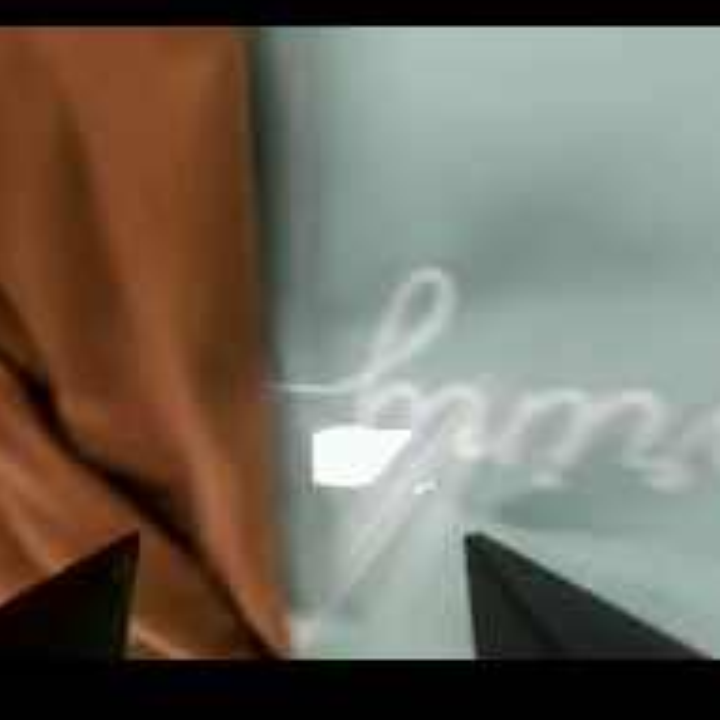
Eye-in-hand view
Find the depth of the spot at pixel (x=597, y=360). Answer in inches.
About 5.9 in.
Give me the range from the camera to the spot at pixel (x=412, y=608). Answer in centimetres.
Maybe 20.5 cm.
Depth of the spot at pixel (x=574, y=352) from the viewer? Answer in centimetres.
I'd estimate 15.1 cm.
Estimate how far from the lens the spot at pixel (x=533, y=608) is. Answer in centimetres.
Somewhere near 15.8 cm.
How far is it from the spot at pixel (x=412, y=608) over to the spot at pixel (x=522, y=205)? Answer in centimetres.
About 10.5 cm apart.
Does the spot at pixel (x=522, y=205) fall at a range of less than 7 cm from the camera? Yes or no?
No
